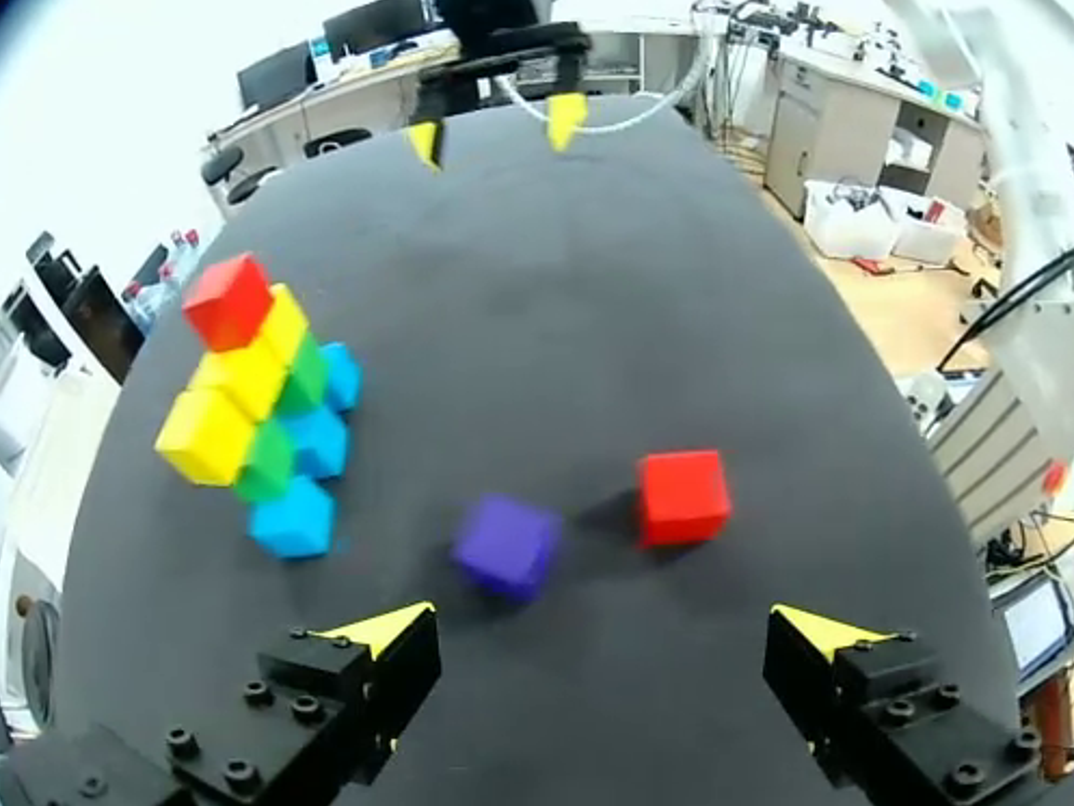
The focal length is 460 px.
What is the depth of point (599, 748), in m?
0.149
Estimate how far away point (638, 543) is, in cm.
19.6
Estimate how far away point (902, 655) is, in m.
0.064
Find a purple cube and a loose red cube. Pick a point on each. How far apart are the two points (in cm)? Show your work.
Purple cube: at (508, 541), depth ≈ 16.6 cm
Loose red cube: at (686, 498), depth ≈ 17.5 cm
Offset across the image ≈ 7.0 cm
Depth offset = 17.5 - 16.6 = 0.9 cm
Distance = sqrt(offset across the image^2 + depth offset^2) = sqrt(7.0^2 + 0.9^2) = 7.1 cm
